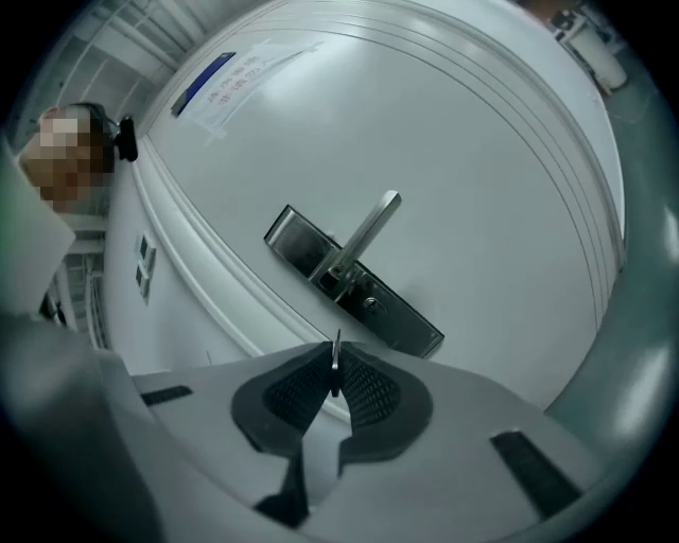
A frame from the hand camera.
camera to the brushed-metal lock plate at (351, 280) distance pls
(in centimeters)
22.4cm
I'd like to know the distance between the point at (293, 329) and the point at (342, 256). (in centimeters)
16.7cm
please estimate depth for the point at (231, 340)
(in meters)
0.282m
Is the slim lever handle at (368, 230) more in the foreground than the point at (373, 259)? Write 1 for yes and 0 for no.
1
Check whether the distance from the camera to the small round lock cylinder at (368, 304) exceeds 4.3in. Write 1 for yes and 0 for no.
1
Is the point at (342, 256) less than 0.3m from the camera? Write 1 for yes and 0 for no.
1
